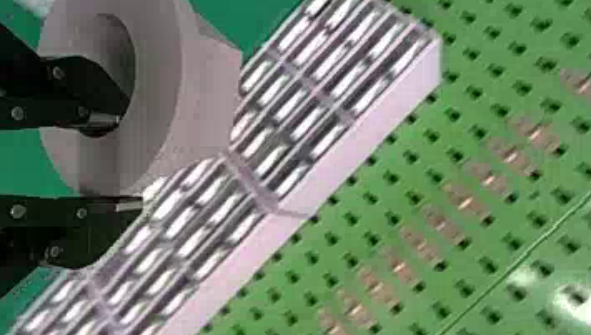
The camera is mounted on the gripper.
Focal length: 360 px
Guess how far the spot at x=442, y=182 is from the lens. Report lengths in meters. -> 0.601
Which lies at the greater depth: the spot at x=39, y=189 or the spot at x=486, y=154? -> spot at x=486, y=154
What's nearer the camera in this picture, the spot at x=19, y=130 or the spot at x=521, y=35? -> spot at x=19, y=130
